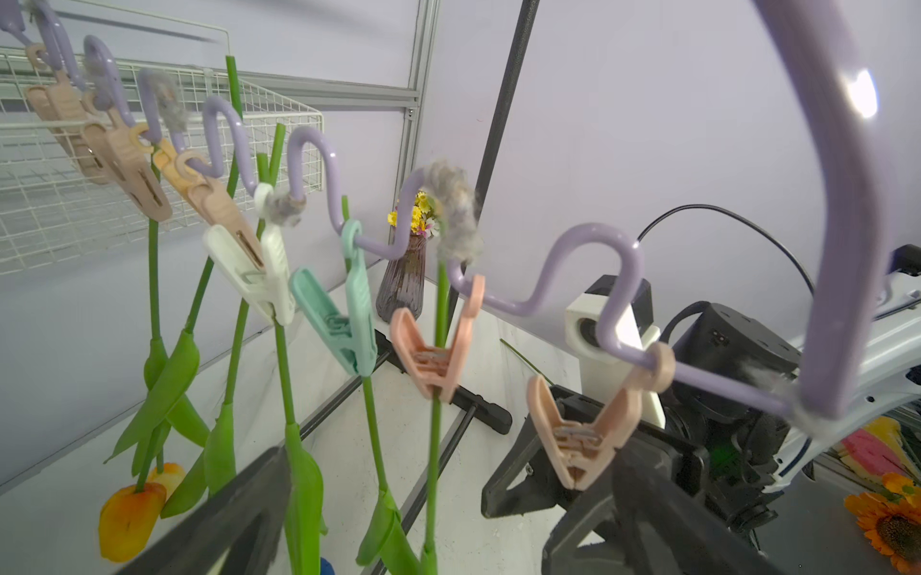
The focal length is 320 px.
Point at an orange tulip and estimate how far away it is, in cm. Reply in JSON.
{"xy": [129, 513], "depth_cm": 22.1}
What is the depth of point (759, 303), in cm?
61.3
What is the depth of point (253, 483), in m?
0.075
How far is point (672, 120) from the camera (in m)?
0.571
